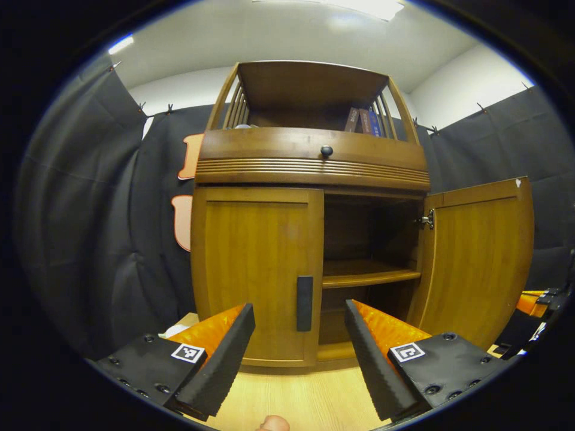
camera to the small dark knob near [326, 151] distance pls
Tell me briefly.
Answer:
375 millimeters.
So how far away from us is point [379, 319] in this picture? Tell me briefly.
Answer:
102 millimeters.
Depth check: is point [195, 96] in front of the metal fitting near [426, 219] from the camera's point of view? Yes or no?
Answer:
No
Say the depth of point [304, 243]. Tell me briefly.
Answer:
383 millimeters or so.
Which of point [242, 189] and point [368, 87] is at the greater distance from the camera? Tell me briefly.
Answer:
Point [368, 87].
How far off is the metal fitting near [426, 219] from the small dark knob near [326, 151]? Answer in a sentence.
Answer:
I get 301 millimeters.
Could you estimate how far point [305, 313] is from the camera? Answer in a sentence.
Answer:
It's about 343 millimeters away.
